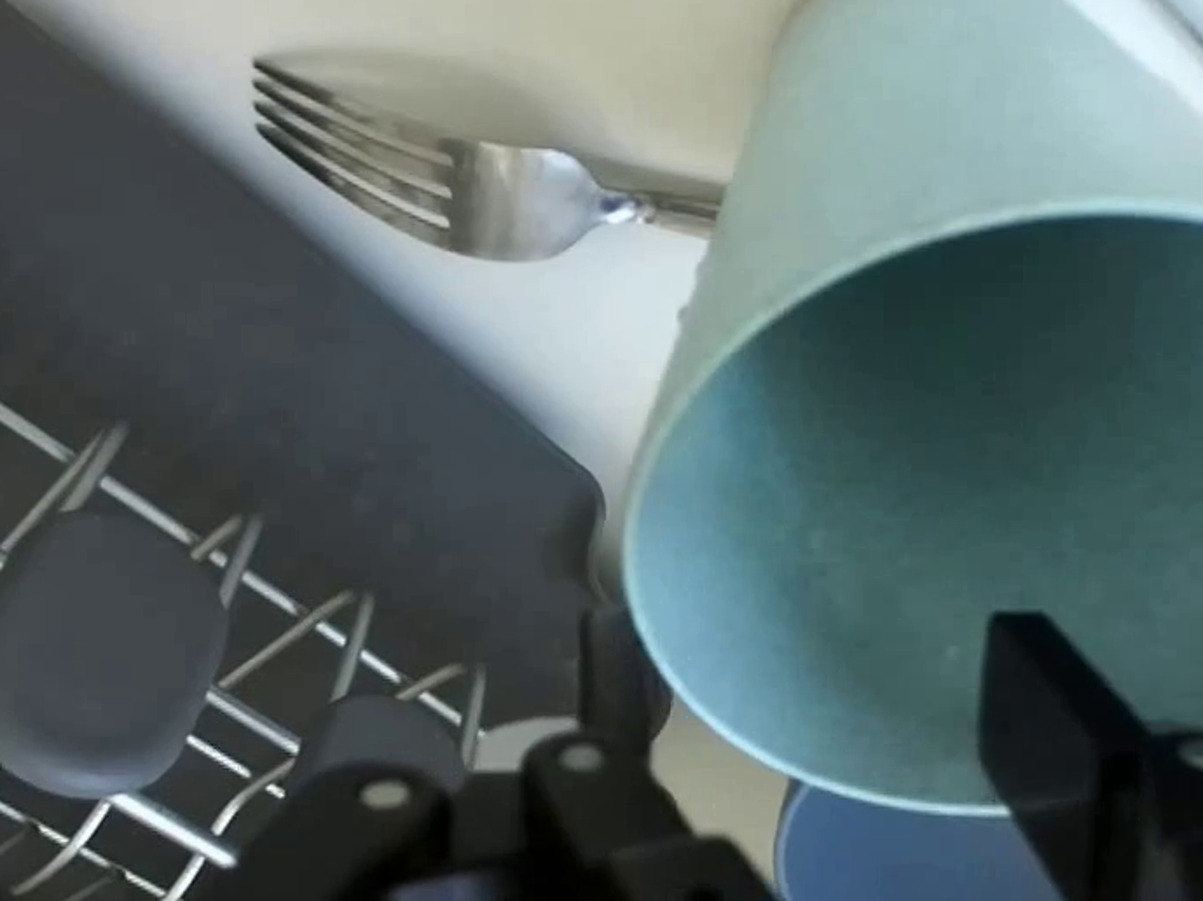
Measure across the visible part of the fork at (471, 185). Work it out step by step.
Actual size: about 2.5 cm
Opposite edges: (452, 252), (485, 140)
Apparent size = sqrt((485 - 452)^2 + (252 - 140)^2) = 117 px
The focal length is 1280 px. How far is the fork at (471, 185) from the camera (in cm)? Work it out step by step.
Depth = focal length * actual size / apparent size = 1280 * 2.5 / 117 = 27.4 cm
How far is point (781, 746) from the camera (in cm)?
16.2
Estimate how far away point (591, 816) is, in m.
0.114
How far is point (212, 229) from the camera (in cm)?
27.3
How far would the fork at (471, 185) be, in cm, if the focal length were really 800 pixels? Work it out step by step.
Depth = focal length * actual size / apparent size = 800 * 2.5 / 117 = 17.1 cm
